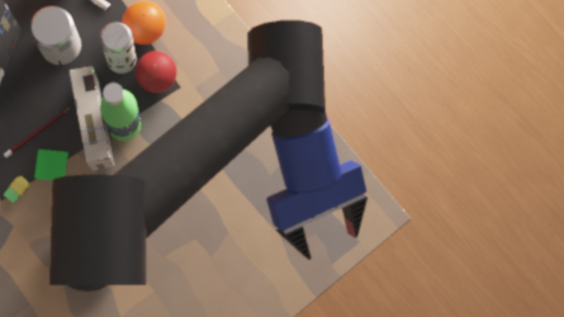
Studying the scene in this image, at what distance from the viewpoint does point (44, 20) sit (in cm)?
123.1

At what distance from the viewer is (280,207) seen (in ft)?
3.06

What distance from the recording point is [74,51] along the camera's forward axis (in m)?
1.30

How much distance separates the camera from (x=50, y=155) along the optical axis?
1296 millimetres

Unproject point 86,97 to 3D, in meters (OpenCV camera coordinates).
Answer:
(-0.330, -0.104, 1.238)

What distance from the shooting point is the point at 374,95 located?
2.10m

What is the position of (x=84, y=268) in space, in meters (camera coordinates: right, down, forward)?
(-0.175, 0.097, 0.649)

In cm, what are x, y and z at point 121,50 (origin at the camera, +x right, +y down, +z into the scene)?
(-26.7, -18.0, 121.8)

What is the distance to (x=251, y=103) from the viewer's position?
0.81 meters

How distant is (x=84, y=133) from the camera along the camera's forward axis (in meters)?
1.23

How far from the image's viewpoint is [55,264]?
0.66 meters

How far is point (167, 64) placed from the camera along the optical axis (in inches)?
51.00
